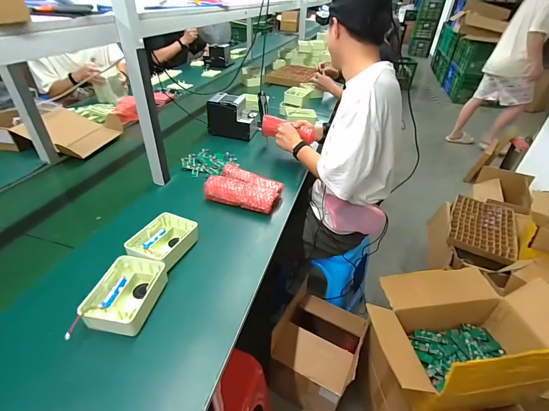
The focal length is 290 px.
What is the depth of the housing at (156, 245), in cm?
69.9
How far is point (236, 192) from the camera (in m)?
0.837
